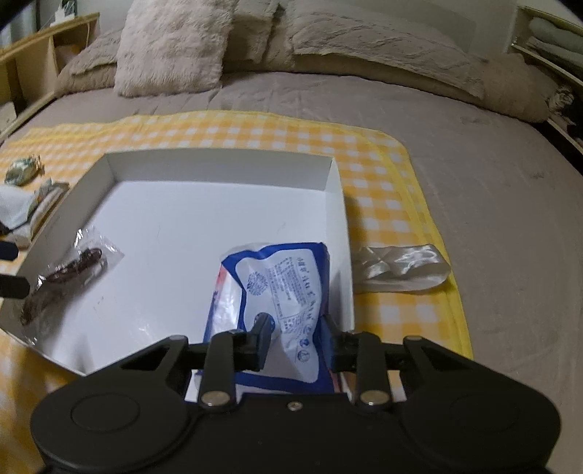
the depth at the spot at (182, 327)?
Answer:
Around 0.206m.
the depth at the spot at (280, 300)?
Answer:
Around 0.171m.
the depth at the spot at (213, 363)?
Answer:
Around 0.072m.
